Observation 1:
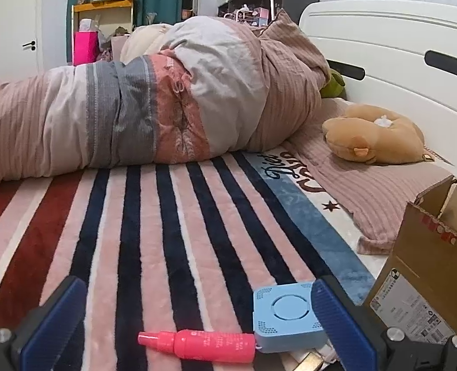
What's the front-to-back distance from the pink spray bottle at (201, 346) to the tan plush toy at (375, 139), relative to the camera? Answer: Around 29.4 cm
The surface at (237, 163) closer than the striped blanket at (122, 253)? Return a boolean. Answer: False
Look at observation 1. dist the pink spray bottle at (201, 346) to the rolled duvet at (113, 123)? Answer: Around 45.4 cm
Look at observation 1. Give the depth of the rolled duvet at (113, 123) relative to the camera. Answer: Around 50.6 cm
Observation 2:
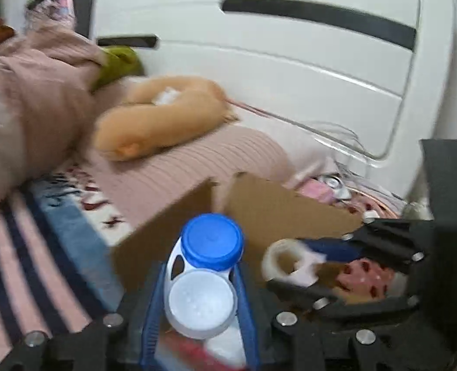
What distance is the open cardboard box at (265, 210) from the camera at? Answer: Around 28.3 cm
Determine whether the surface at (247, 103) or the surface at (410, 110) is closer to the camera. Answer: The surface at (410, 110)
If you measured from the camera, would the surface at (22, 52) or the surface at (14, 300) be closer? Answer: The surface at (14, 300)
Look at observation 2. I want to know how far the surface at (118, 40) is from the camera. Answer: Around 100.1 cm
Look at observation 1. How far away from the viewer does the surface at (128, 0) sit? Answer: Around 203.7 cm
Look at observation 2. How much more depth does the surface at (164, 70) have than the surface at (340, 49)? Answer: Around 36.1 cm
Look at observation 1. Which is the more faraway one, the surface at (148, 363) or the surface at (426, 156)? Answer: The surface at (426, 156)
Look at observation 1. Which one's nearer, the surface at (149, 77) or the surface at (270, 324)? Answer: The surface at (270, 324)
